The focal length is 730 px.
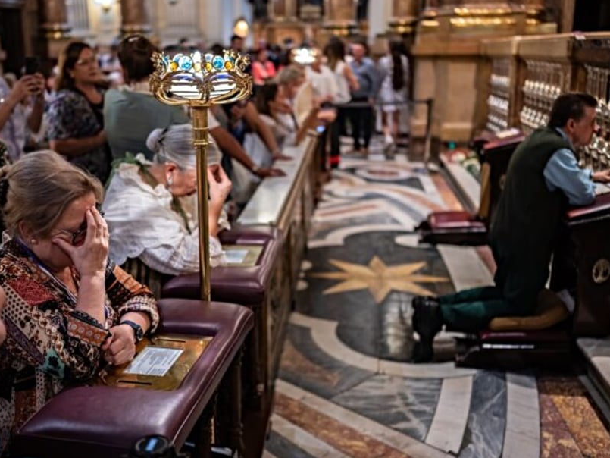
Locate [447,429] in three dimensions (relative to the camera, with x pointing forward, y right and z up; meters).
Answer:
(3.30, 0.64, -0.90)

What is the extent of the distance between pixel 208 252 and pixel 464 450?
1.45m

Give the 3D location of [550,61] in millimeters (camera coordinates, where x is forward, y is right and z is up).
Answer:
(5735, 1915, 1309)

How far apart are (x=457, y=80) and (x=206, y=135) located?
7489mm

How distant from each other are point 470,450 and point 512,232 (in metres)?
1.28

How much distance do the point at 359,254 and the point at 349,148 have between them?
6.68 m

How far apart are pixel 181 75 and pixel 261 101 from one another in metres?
4.12

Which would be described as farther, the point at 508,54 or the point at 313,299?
the point at 508,54

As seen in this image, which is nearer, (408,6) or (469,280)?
(469,280)

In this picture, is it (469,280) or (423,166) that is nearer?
(469,280)

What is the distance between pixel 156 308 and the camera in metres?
2.28

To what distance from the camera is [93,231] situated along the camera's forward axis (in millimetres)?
1928

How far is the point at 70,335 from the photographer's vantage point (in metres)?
1.84

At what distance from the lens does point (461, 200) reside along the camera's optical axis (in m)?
7.90

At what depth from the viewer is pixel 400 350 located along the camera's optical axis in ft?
13.9

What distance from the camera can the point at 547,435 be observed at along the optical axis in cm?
319

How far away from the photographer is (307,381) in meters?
3.86

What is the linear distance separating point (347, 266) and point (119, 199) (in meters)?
3.20

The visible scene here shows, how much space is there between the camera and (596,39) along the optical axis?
14.7ft

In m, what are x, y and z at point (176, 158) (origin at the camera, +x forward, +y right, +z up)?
(3.06, -0.54, 0.29)

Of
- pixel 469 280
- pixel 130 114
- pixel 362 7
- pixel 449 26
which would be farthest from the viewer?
pixel 362 7

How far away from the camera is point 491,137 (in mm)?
6453

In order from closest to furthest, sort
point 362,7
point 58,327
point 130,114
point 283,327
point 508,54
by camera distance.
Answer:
point 58,327 → point 130,114 → point 283,327 → point 508,54 → point 362,7
